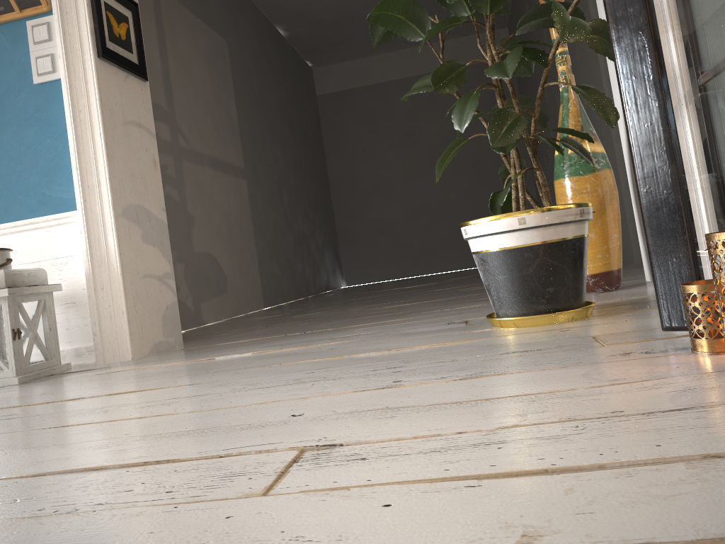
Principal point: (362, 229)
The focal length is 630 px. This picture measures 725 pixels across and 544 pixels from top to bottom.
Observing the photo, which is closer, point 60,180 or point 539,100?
point 539,100

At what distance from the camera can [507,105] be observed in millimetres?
1950

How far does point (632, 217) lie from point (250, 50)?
3.86m

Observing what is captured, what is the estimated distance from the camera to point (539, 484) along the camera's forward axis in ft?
1.84

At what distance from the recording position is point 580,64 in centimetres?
413

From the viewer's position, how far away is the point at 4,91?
252 centimetres

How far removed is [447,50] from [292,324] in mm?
6127

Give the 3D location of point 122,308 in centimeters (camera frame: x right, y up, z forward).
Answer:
(-91, -30, 237)

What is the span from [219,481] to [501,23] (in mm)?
7977

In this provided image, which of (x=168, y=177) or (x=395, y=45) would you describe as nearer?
(x=168, y=177)

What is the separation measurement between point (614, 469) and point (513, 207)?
1.24 meters

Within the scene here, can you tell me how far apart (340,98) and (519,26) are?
6896mm

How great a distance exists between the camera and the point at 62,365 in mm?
2303

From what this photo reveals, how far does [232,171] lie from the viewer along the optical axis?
4.94 meters

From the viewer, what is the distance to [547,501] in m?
0.52

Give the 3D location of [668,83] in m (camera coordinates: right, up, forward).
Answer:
(0.55, 0.26, 1.14)

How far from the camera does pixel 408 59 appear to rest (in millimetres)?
8319

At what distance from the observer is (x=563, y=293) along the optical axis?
5.25ft

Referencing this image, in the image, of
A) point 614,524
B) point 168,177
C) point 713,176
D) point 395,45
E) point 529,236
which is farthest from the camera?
point 395,45

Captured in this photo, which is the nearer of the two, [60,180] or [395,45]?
[60,180]

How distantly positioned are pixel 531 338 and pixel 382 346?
16.0 inches

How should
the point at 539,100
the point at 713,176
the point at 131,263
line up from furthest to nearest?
the point at 131,263 > the point at 539,100 > the point at 713,176

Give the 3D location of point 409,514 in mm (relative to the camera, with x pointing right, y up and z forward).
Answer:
(40, -243, 534)
